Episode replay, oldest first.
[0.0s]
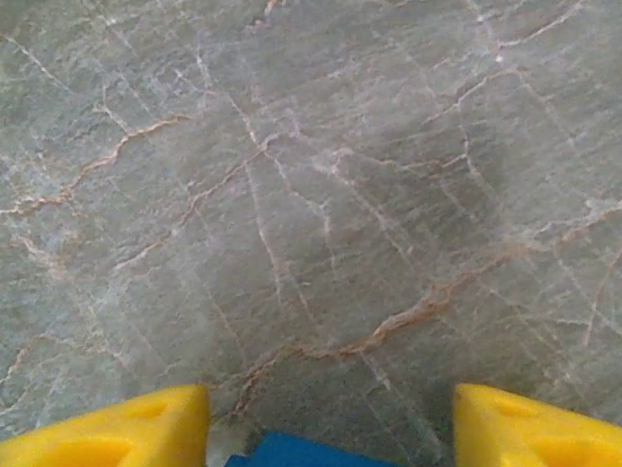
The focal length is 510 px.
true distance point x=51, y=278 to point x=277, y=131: 5.7 cm
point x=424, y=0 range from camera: 8.8 cm
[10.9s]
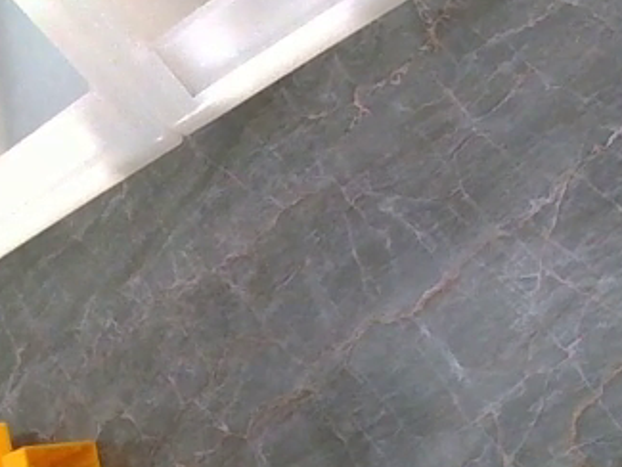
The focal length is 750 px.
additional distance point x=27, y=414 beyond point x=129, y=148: 6.2 cm
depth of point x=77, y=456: 28.4 cm
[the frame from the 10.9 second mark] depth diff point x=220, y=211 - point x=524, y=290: 6.9 cm
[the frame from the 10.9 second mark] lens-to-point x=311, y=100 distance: 25.8 cm
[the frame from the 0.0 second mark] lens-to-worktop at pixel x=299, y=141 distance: 9.5 cm
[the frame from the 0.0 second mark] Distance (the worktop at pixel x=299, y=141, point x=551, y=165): 4.5 cm
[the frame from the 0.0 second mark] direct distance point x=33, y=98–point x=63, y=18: 1.7 cm
